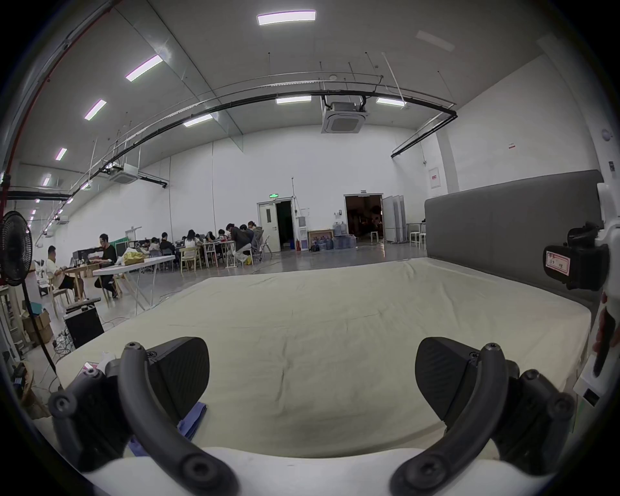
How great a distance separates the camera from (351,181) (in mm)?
7071

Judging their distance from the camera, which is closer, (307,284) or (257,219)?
(307,284)

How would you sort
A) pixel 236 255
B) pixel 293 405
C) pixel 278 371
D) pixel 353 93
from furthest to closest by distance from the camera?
pixel 236 255
pixel 353 93
pixel 278 371
pixel 293 405

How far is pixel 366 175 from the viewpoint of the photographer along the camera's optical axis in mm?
7065

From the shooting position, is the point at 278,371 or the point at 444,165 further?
the point at 444,165

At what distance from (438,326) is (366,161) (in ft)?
25.83

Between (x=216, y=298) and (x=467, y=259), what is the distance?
1.58 meters

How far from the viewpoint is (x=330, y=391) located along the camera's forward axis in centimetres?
30.5

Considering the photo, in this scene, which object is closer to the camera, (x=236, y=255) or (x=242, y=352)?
(x=242, y=352)

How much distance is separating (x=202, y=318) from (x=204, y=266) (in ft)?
17.64

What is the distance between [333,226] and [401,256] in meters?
3.35

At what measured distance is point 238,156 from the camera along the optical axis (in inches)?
265.15

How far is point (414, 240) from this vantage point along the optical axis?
21.037ft

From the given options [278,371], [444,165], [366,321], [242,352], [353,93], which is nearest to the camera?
[278,371]

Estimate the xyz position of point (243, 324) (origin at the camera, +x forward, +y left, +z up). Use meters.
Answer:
(0.631, 0.254, -0.288)

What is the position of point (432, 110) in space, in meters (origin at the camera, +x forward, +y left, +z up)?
(4.962, -4.984, 5.618)

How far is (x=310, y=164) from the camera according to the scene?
6935 mm

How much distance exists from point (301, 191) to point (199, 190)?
4432mm

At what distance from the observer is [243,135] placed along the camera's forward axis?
260.89 inches

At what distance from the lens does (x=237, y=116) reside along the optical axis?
17.432 ft

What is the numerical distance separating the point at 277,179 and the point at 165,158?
6.01 meters

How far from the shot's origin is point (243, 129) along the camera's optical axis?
628.9 cm

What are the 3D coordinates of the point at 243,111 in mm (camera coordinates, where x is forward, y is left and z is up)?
(5117, 2383, 4888)
